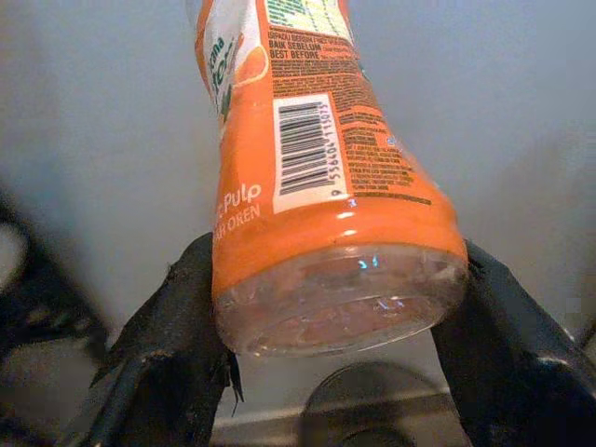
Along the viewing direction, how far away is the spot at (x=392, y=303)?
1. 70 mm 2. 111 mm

1.

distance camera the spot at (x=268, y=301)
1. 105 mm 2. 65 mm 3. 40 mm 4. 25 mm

2.

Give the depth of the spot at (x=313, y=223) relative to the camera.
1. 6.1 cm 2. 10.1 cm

1.

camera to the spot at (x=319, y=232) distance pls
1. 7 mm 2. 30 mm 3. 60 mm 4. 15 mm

3.

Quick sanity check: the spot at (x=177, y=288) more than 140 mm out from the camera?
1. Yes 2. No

2.

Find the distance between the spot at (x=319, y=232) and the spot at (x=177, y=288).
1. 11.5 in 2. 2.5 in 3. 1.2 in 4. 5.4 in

3.

